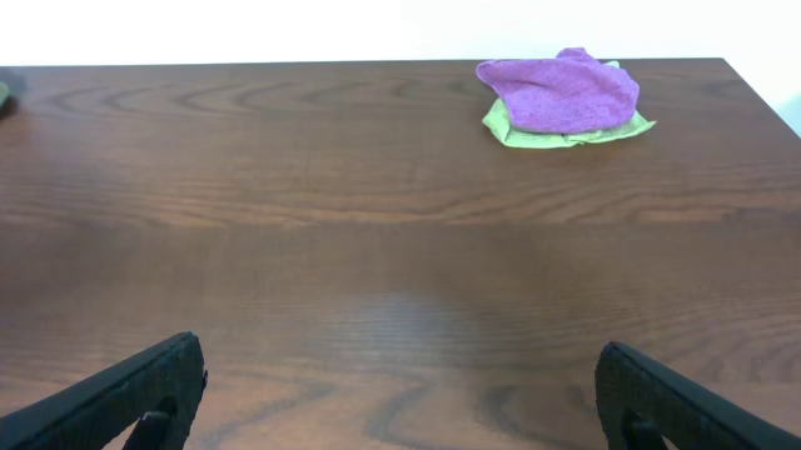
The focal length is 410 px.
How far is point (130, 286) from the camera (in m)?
0.417
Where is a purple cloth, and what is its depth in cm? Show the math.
Pixel: (568, 94)
Edge pixels: (504, 101), (635, 81)
Size in pixels = sqrt((635 - 504)^2 + (101 - 81)^2) = 133 px
Physical size: about 17.1 cm
Distance from the camera = focal length * physical size / size in pixels = 410 * 17.1 / 133 = 52.7 cm
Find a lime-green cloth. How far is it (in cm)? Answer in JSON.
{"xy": [516, 138], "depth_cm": 54.3}
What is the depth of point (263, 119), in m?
0.582
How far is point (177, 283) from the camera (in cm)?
41.9
